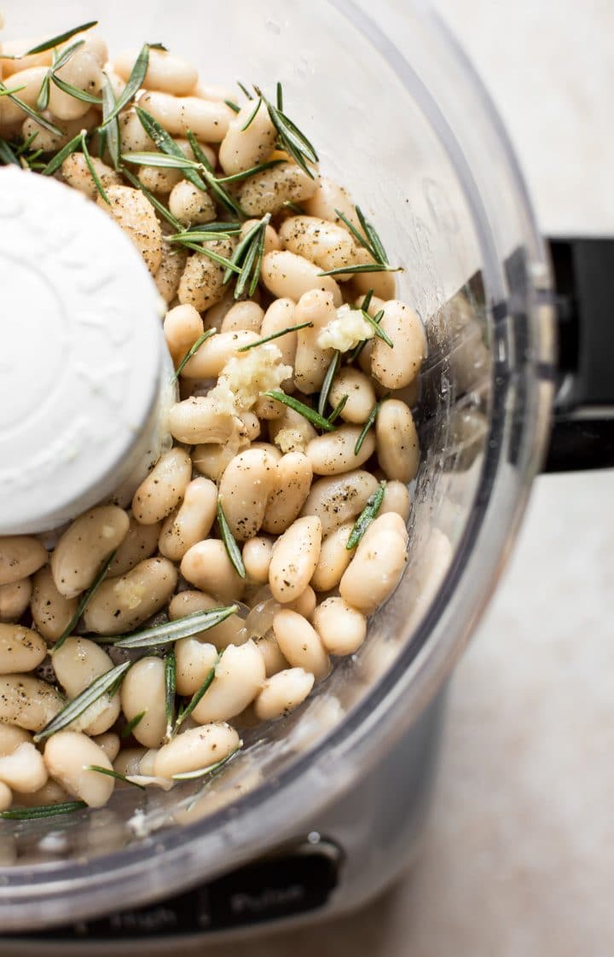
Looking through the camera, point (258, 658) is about 248 mm away.
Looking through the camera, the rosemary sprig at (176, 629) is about 248 mm away.
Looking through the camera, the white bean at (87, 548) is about 246 mm away.
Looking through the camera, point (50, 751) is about 248 mm away.
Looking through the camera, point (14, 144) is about 263 mm away.
